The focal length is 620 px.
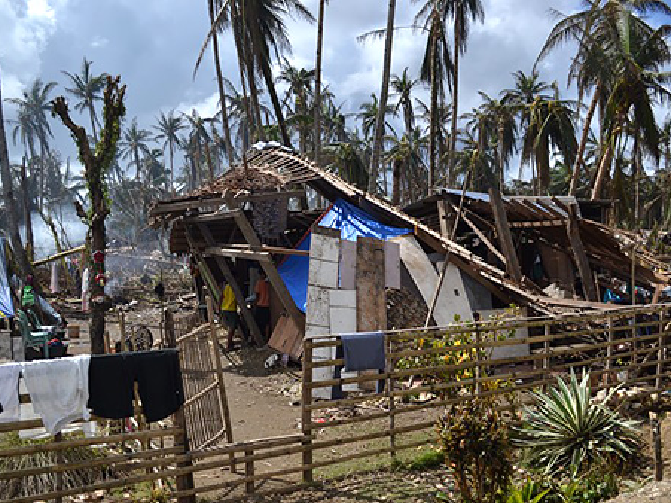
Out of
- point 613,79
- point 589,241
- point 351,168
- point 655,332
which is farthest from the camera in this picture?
point 351,168

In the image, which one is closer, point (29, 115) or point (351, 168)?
point (351, 168)

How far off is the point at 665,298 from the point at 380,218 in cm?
541

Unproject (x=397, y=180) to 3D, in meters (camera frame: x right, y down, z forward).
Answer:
(1.57, -1.77, 15.52)

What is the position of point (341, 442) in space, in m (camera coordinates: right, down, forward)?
(0.06, 1.91, 6.18)

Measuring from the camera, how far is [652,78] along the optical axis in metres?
18.6

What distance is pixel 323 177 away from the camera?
13.5 m

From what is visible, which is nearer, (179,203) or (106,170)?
(106,170)

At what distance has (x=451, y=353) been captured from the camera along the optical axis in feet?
22.9

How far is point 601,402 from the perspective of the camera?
7176 mm

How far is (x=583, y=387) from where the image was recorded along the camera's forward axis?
6618 millimetres

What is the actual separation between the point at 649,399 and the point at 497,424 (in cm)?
461

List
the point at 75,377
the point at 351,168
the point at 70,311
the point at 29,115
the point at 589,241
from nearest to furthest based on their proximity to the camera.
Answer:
the point at 75,377 < the point at 589,241 < the point at 70,311 < the point at 351,168 < the point at 29,115

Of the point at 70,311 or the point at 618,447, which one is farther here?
the point at 70,311

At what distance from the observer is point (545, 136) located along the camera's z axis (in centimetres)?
2397

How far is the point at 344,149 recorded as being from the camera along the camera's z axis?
28.3 metres

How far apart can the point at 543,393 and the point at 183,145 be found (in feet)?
251

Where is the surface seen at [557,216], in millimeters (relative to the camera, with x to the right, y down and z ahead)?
(4220, -666, 11784)

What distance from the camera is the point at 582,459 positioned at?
5.97 meters

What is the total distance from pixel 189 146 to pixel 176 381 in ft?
254

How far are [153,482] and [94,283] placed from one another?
4.64m

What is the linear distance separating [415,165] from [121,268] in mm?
20284

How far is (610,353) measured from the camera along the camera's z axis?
803 cm
